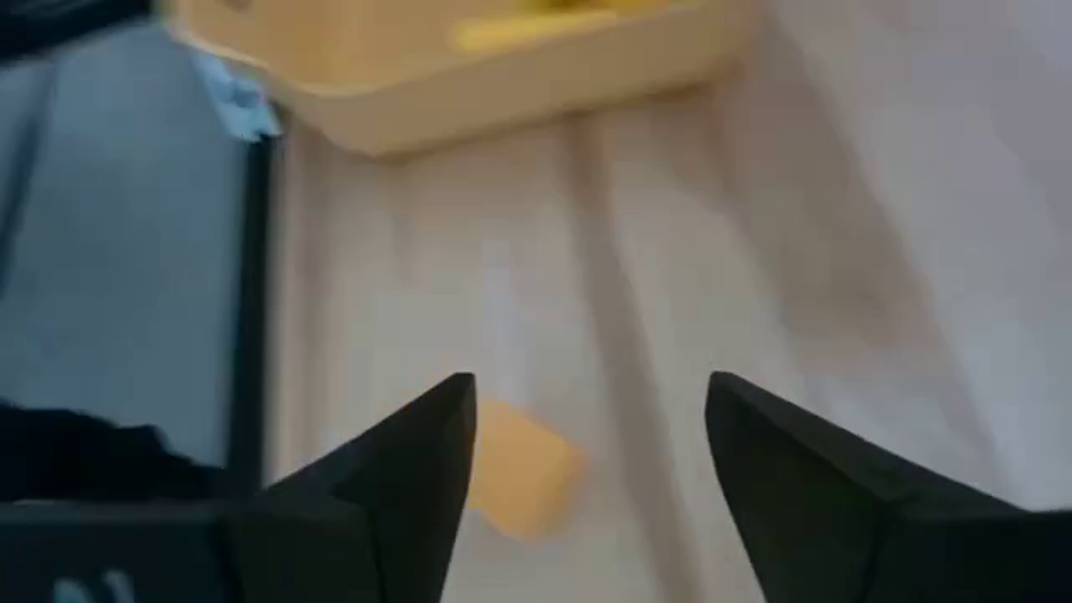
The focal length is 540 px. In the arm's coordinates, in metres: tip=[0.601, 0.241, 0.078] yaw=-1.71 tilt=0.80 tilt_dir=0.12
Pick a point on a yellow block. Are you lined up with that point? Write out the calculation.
Yellow block: pixel (530, 463)
Where the gripper would land if lowered vertically: (632, 450)
Gap right in the image ≈ -0.029 m
Gap up in the image ≈ -0.005 m
Image right, in the arm's axes = (cos(yaw), sin(yaw)) = (cos(-1.71), sin(-1.71)) = (-0.139, -0.990)
Image up, in the arm's axes = (-sin(yaw), cos(yaw)) = (0.990, -0.139)
Move = gap right · image right + gap up · image up = -0.029 · (-0.139, -0.990) + (-0.005) · (0.990, -0.139) = (-0.001, 0.029) m
Target = tip + move = (0.601, 0.241) + (-0.001, 0.029) = (0.600, 0.270) m
Length of the move = √((-0.001)² + 0.029²) = 0.029 m
Lined up (within 0.02 m)? 0.029 ≥ 0.02, so no
